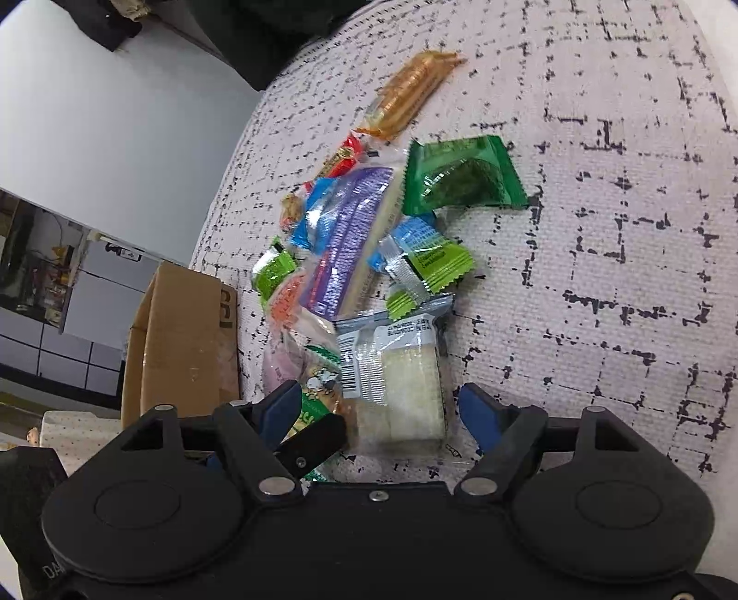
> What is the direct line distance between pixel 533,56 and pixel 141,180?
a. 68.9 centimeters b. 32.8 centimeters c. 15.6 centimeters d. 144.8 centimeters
d.
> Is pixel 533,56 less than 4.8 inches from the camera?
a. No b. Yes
a.
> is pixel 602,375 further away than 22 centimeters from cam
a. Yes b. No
b.
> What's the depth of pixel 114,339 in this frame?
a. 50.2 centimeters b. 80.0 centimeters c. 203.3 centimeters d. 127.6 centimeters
c.
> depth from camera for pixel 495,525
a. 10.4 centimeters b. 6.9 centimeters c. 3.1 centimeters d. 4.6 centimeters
d.
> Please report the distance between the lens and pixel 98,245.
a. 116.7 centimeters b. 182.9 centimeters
b.
